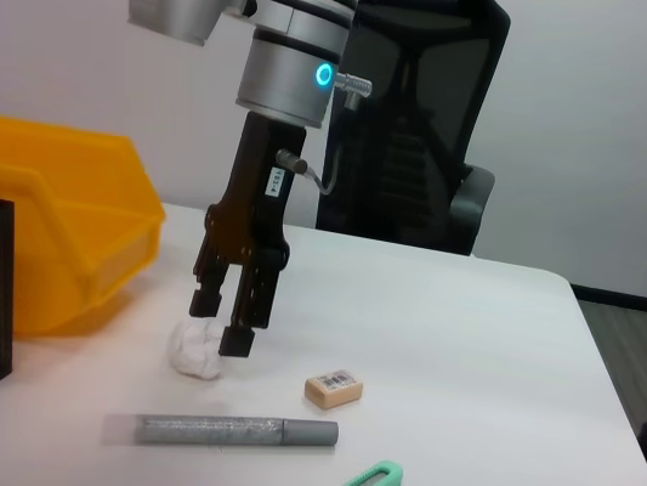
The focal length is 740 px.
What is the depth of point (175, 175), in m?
0.853
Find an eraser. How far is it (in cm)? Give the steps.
Pixel: (333, 389)
Opposite edges: (306, 396), (360, 382)
Apparent span = √((360 - 306)² + (396 - 382)²) = 56 px
Actual span ≈ 3.6 cm
Depth = focal length × actual span / apparent span = 740 × 3.6 / 56 = 47.6 cm
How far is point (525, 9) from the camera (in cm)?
256.6
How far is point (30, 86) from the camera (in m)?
0.817
